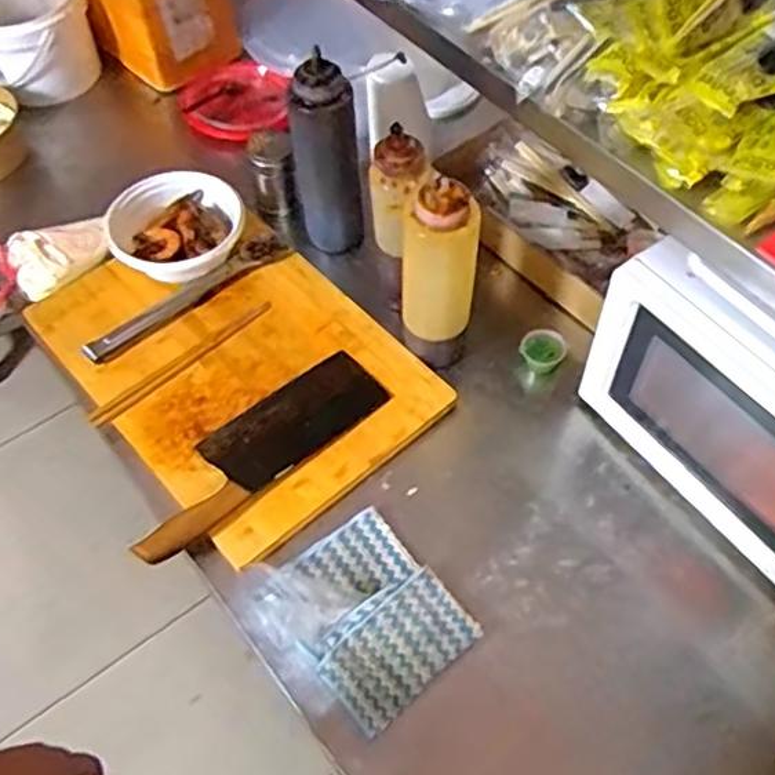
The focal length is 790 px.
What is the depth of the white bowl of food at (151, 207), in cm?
102.7
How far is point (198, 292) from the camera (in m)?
0.995
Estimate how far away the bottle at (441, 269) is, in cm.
86.1
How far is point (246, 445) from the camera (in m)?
0.871
